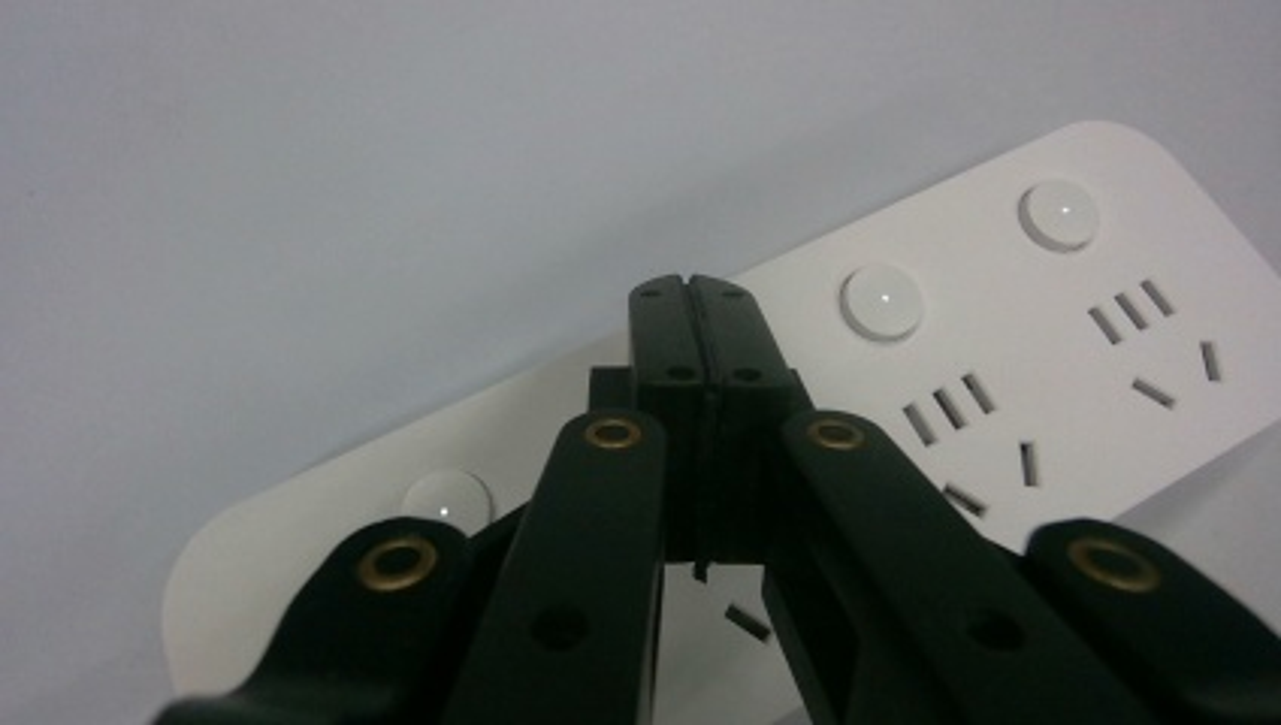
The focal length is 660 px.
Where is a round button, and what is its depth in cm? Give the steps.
Position in the image: (883, 309)
Edges: (841, 303), (922, 303)
Span in pixels = 922 - 841 = 81 px
Real span: about 1.5 cm
Depth = focal length * real span / span in pixels = 660 * 1.5 / 81 = 12.2 cm
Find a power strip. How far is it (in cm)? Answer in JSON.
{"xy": [1028, 318], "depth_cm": 11.8}
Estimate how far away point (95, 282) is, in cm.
14.8
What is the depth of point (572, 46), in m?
0.174
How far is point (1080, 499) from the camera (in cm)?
10.8
